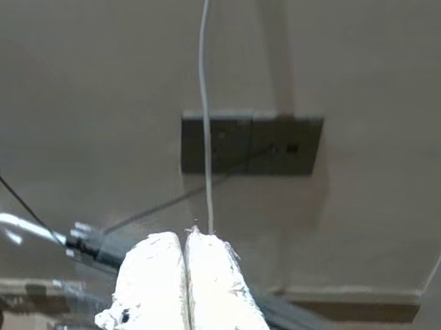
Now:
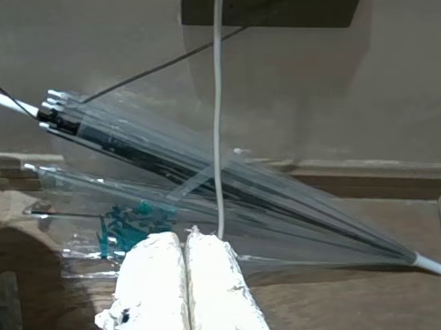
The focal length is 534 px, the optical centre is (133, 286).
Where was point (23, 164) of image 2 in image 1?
[48, 290]
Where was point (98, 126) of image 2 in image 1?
[114, 252]
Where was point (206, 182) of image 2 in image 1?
hidden
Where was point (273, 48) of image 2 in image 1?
[254, 192]
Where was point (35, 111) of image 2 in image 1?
[64, 240]
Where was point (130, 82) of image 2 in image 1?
[141, 218]
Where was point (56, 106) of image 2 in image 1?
[81, 235]
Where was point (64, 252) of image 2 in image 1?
out of view
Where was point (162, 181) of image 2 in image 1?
hidden
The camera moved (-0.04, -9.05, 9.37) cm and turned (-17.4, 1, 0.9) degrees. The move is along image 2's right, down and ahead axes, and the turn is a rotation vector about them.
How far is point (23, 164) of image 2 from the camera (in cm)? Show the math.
In image 1: (48, 290)
Lens distortion: small
Without the rotation = (48, 290) rotated by (17.4, -1, -0.9) degrees = (33, 124)
Shift in y = 124 − 164 = -40 px
Pixels from centre = 124 − 286 = -162 px
Depth = (focal length × move down − pixels from centre × move ahead) ÷ shift = (534 × (-9.05) − (-162) × 9.37) ÷ (-40) = (-4832.7 − (-1517.94)) ÷ (-40) = -3314.76 ÷ (-40) = 82.9 cm
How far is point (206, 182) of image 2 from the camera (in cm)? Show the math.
In image 1: hidden, so can't triangulate
Depth by eye ≈ 67.7 cm
